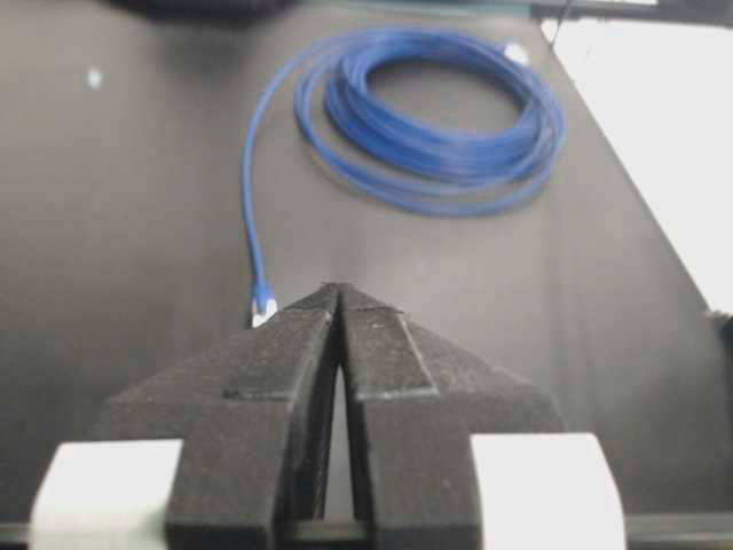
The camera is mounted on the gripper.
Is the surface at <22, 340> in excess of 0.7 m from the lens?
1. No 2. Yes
1
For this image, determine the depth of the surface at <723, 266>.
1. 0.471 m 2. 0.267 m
1
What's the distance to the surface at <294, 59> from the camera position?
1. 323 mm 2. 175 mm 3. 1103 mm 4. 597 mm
4
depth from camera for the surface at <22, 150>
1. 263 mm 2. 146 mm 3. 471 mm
3
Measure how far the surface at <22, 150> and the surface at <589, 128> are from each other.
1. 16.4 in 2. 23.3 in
1
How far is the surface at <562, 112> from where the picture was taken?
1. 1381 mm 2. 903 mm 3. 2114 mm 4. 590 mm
4
